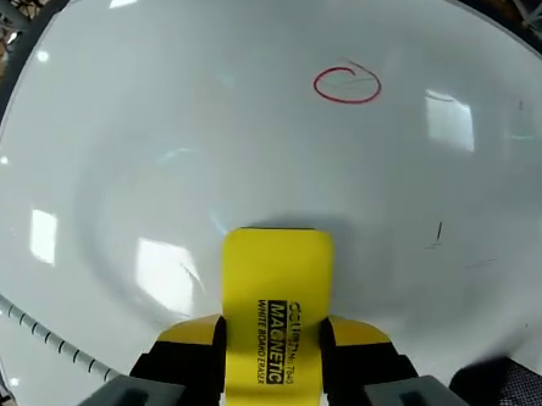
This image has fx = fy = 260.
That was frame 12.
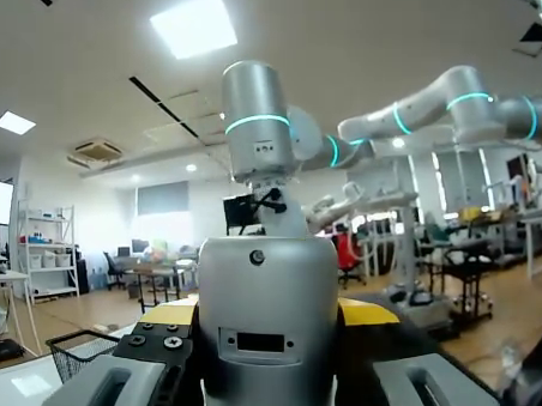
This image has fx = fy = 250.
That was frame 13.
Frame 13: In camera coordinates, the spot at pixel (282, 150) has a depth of 0.347 m.
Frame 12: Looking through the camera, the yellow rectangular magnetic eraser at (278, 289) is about 0.099 m away.
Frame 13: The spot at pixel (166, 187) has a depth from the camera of 5.361 m.
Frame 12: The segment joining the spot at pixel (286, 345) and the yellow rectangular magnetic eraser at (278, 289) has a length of 0.025 m.
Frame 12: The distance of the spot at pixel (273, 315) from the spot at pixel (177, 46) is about 0.187 m.
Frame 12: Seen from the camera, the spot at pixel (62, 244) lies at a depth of 0.146 m.
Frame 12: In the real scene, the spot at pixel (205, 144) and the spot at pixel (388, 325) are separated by 0.152 m, point to point.
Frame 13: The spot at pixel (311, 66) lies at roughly 2.357 m from the camera.
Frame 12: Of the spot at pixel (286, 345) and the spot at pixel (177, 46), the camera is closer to the spot at pixel (286, 345).
